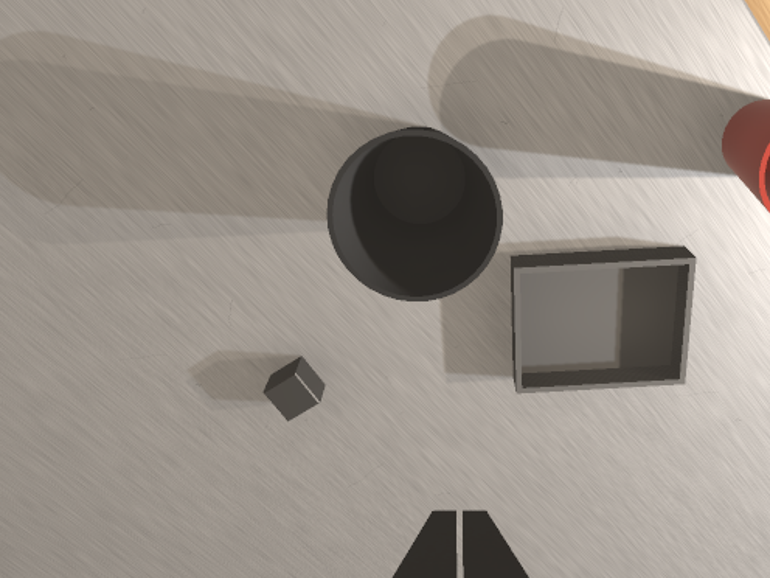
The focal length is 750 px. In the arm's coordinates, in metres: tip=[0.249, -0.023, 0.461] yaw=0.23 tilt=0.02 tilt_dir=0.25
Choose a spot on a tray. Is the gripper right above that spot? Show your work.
Tray: at (601, 319)
Spot straight below the gripper: (445, 140)
Error right in the image ≈ 0.106 m
Error up in the image ≈ -0.125 m
Image right, in the arm's axes = (cos(yaw), sin(yaw)) = (cos(0.23), sin(0.23)) = (0.974, 0.228)
Image up, in the arm's axes = (-sin(yaw), cos(yaw)) = (-0.228, 0.974)
Move = error right × image right + error up × image up = 0.106 × (0.974, 0.228) + (-0.125) × (-0.228, 0.974) = (0.132, -0.098) m
Target = tip + move = (0.249, -0.023) + (0.132, -0.098) = (0.381, -0.121) m
Length of the move = √(0.132² + (-0.098)²) = 0.164 m
Lined up (within 0.02 m)? 0.164 ≥ 0.02, so no
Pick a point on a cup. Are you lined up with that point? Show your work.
Cup: at (415, 215)
Spot straight below the gripper: (445, 140)
Error right in the image ≈ -0.020 m
Error up in the image ≈ -0.050 m
Image right, in the arm's axes = (cos(yaw), sin(yaw)) = (cos(0.23), sin(0.23)) = (0.974, 0.228)
Image up, in the arm's axes = (-sin(yaw), cos(yaw)) = (-0.228, 0.974)
Move = error right × image right + error up × image up = -0.020 × (0.974, 0.228) + (-0.050) × (-0.228, 0.974) = (-0.008, -0.053) m
Target = tip + move = (0.249, -0.023) + (-0.008, -0.053) = (0.241, -0.076) m
Length of the move = √((-0.008)² + (-0.053)²) = 0.054 m
Lined up (within 0.02 m)? 0.054 ≥ 0.02, so no
